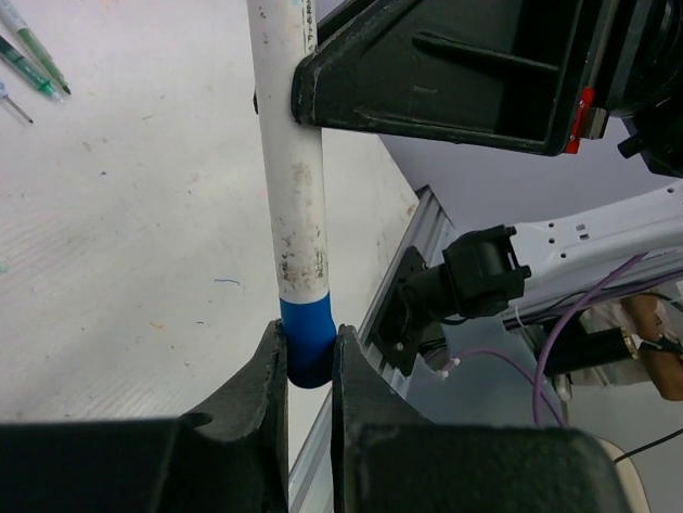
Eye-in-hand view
Work out which of pixel (x=207, y=230) and pixel (x=18, y=244) is closer to the camera.
Pixel (x=18, y=244)
How far does pixel (x=532, y=317) lie from the point of view of this shot?
Around 773 millimetres
What's the spatial distance between pixel (x=130, y=316) and pixel (x=69, y=362)?
Around 44 millimetres
Quick one: depth of pixel (x=130, y=316)?
Around 265 millimetres
Order pixel (x=172, y=81) and pixel (x=69, y=362) by distance to the camera: which is closest?
Pixel (x=69, y=362)
Quick one: depth of pixel (x=433, y=196)?
Around 760 millimetres
Distance of pixel (x=532, y=317) relative to pixel (x=18, y=244)?
Around 767 millimetres
